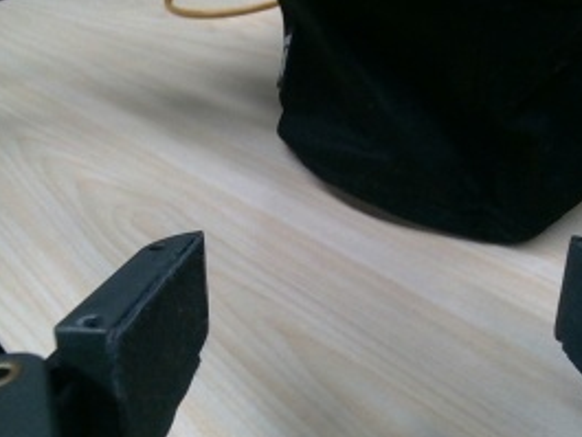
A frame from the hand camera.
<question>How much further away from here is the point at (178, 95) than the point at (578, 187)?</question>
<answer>15.6 cm.</answer>
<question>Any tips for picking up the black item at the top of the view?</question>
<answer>It looks like soft fabric, so pinch a fold or edge and lift it gently.</answer>
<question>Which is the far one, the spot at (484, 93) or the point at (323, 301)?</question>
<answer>The point at (323, 301).</answer>
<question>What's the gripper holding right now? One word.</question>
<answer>Nothing</answer>
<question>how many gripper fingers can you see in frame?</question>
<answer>Two</answer>
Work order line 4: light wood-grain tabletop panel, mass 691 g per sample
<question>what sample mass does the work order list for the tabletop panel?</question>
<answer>691 g</answer>
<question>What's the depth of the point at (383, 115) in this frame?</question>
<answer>16.5 cm.</answer>
